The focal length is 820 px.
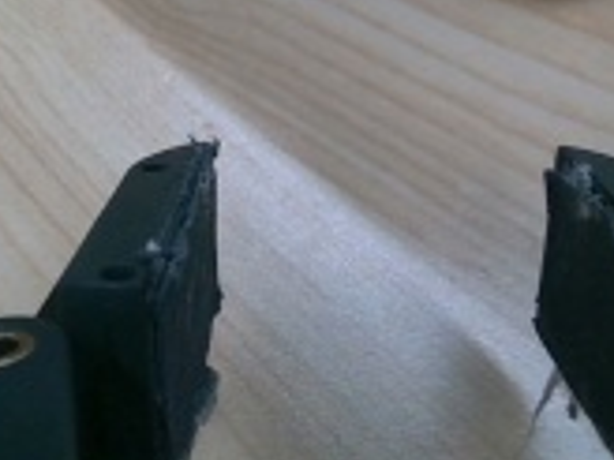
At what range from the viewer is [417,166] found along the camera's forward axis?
0.14 meters

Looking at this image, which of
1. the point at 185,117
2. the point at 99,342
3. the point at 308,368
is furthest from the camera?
the point at 185,117

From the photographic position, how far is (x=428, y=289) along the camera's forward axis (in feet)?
0.41

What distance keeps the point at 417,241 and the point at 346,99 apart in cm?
3.0

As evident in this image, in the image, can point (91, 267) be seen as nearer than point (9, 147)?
Yes

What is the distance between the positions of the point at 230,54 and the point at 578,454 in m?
0.09

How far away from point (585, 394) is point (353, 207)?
0.155 feet

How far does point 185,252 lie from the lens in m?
0.08

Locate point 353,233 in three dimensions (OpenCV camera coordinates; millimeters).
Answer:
(7, 0, 129)

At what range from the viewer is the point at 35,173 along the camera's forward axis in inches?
5.22

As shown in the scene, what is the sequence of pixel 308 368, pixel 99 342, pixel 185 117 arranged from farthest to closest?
pixel 185 117 → pixel 308 368 → pixel 99 342

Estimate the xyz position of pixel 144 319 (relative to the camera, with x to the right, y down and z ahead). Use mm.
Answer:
(-14, 8, 73)

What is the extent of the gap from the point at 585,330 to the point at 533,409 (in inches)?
1.17

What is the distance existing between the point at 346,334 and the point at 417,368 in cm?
1.1

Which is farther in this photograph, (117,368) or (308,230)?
(308,230)

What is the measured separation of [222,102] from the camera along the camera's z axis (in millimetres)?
140

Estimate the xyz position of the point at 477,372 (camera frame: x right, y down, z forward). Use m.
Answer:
(0.025, 0.020, 0.119)

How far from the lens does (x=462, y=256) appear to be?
0.13 m

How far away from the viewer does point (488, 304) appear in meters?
0.12

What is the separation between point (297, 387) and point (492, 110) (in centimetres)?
6.0

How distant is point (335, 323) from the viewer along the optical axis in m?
0.12

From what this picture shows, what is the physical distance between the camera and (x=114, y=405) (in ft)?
0.25

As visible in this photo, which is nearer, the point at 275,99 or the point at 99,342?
the point at 99,342
